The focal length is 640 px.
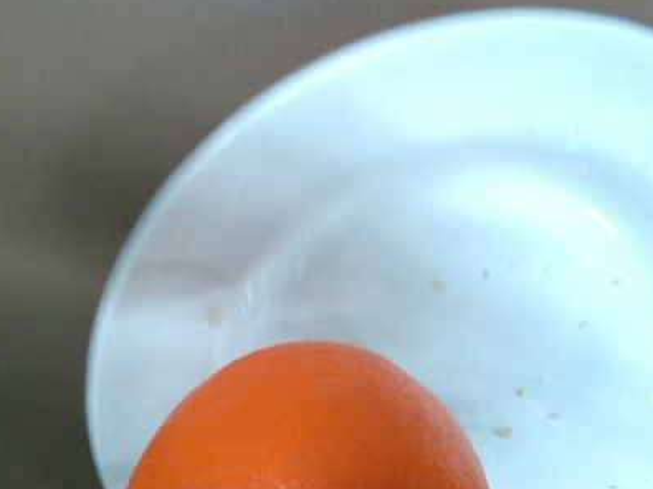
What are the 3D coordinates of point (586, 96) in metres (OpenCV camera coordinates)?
(0.066, -0.038, 0.163)

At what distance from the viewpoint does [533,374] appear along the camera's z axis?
213mm

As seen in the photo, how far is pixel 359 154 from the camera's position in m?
0.17

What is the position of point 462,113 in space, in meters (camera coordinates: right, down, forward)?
(0.035, -0.033, 0.165)

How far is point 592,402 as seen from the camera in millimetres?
218

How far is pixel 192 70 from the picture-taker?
176 millimetres

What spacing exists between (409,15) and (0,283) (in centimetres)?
13.9

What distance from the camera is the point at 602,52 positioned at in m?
0.15

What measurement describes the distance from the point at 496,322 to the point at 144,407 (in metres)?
0.11

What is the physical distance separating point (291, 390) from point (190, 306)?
0.07 metres

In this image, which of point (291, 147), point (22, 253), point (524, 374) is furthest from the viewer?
point (524, 374)

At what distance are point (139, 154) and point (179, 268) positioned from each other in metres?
0.04

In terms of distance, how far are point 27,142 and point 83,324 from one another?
0.06m

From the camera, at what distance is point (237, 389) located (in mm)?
123

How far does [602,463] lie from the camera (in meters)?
0.23

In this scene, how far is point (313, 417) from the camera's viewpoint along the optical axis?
0.11m

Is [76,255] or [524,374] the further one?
[524,374]

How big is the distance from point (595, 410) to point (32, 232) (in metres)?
0.19

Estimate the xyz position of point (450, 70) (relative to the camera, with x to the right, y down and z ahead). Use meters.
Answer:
(0.030, -0.041, 0.155)

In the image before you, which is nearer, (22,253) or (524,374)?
(22,253)

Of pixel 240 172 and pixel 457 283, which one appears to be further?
pixel 457 283

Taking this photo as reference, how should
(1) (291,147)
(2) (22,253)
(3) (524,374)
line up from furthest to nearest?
(3) (524,374)
(2) (22,253)
(1) (291,147)

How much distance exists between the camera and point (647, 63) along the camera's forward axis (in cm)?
15.5
